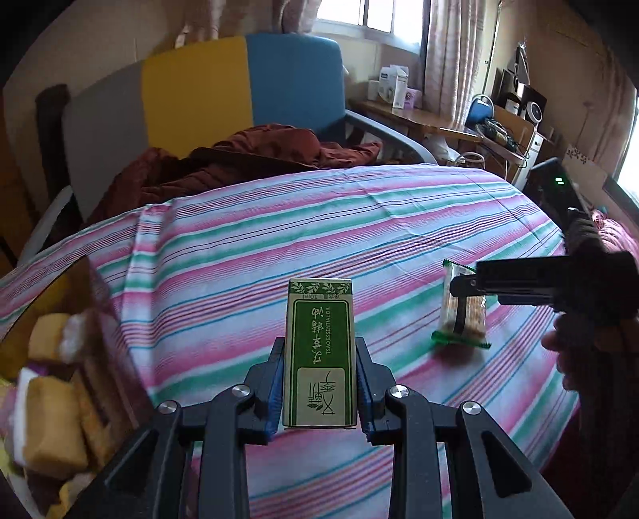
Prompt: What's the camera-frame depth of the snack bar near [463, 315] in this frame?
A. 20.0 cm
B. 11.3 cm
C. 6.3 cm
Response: A

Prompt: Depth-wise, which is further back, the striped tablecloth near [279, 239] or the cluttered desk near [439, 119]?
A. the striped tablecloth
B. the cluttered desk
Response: B

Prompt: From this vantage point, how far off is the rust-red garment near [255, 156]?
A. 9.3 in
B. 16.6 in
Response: B

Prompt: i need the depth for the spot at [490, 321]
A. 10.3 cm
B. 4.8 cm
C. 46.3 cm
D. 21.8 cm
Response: D

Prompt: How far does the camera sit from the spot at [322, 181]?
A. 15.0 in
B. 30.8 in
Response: A

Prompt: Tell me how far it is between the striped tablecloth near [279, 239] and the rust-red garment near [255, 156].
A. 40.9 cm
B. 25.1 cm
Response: B

